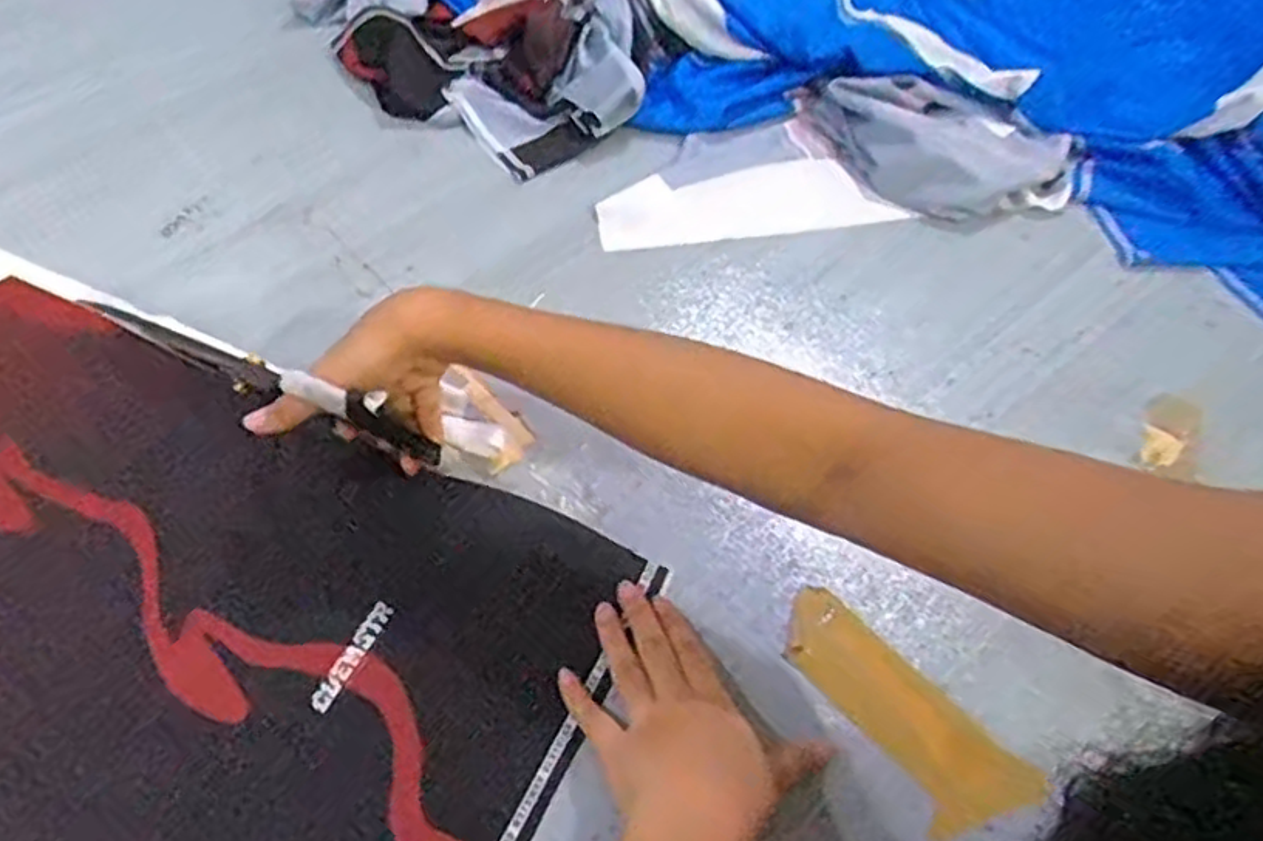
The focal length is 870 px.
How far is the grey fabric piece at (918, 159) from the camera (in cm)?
68.2
